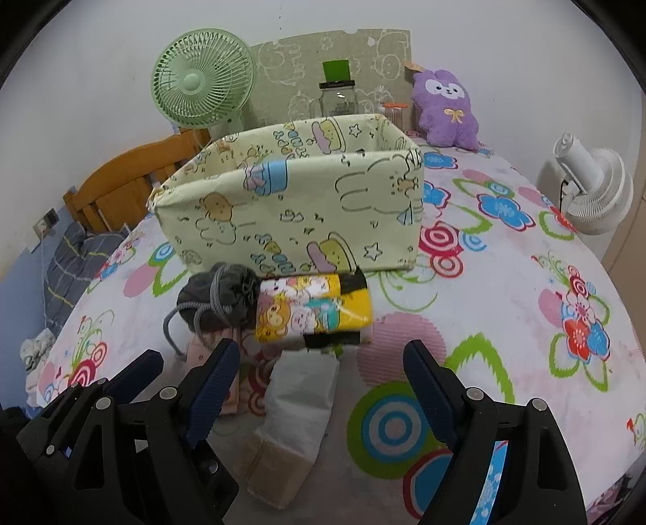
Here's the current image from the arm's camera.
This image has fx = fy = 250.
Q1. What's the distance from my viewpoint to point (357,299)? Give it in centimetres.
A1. 15 cm

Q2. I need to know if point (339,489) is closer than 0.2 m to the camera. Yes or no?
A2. yes

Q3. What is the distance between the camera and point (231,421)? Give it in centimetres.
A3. 12 cm

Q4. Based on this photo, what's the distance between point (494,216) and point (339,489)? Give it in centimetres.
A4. 29 cm

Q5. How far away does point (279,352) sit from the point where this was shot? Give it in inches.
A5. 6 in

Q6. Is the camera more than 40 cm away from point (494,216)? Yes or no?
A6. no

